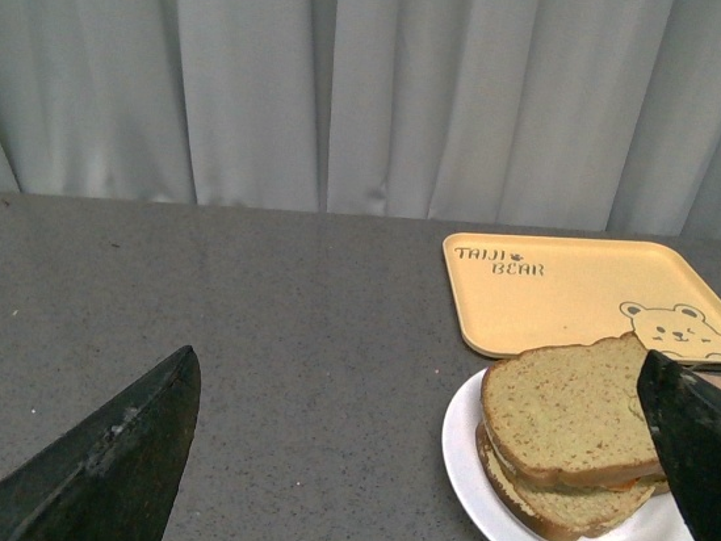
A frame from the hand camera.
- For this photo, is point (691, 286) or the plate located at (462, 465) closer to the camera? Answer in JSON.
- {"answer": "plate located at (462, 465)"}
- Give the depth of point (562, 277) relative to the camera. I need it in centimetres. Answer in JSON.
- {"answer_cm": 63.5}
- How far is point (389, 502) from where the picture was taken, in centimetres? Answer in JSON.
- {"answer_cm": 37.6}
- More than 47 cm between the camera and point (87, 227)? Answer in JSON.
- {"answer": true}
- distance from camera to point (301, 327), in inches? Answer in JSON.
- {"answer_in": 21.1}
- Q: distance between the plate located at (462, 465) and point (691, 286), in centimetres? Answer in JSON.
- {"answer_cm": 43.7}
